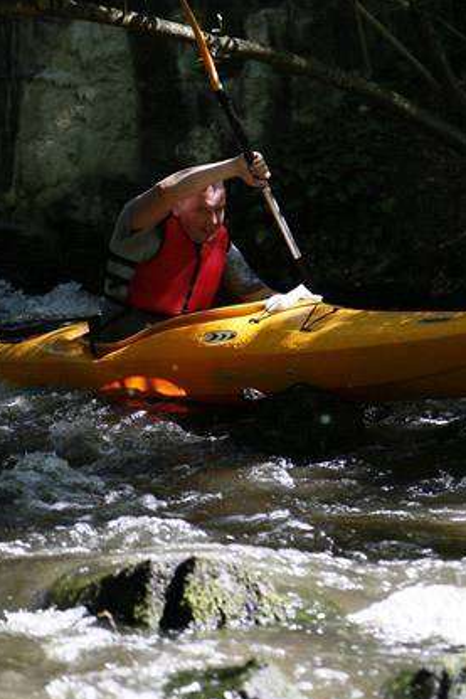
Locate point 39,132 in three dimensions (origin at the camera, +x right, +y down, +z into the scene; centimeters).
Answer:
(-118, -132, 1722)

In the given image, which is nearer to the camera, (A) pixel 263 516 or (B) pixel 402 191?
(A) pixel 263 516

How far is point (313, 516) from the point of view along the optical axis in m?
8.50

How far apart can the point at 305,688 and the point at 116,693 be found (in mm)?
378

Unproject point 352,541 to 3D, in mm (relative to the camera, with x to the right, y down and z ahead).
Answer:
(332, 534, 7851)

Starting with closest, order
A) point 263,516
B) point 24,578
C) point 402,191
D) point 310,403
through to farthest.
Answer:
point 24,578, point 263,516, point 310,403, point 402,191

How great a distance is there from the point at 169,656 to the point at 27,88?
1152 cm

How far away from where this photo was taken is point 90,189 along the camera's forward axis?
1717cm

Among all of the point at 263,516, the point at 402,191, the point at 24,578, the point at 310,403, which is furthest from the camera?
the point at 402,191

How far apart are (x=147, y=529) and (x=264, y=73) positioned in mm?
8845

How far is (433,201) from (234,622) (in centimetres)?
954

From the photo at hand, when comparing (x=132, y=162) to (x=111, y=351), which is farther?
(x=132, y=162)

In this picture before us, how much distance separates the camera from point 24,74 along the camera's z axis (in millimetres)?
17188

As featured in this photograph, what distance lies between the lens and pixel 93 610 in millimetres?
6416

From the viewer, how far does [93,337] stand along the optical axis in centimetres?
1219

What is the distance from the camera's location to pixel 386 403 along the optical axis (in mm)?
11160

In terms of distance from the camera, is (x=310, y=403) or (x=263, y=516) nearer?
(x=263, y=516)

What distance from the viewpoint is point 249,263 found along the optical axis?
16.0 meters

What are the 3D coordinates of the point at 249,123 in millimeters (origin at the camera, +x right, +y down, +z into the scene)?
(100, -1339, 16774)

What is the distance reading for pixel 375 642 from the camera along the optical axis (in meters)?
6.14

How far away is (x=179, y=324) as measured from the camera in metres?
11.6

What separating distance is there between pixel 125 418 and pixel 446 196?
4.76 m

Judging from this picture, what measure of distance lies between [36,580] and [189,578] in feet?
2.77
